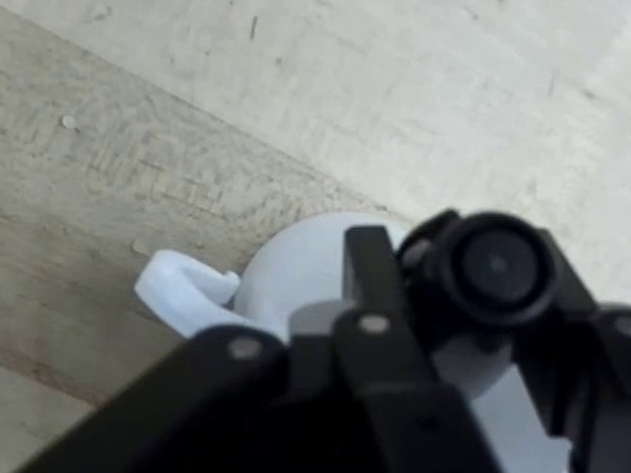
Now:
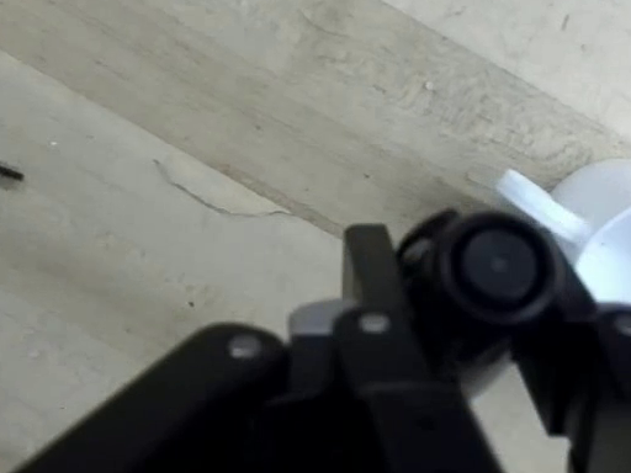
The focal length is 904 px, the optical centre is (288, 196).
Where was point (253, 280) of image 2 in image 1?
out of view
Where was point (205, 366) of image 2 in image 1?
on the gripper
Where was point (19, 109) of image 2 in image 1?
out of view
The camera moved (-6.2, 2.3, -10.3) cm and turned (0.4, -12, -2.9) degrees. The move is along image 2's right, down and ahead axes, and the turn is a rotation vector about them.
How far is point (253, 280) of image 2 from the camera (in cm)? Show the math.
Same point in image 1: out of view, so can't triangulate
Estimated depth ≈ 38.1 cm
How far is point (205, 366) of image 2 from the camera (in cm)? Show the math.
Same point in image 1: it moves with the camera, so can't triangulate
Estimated depth ≈ 11.5 cm
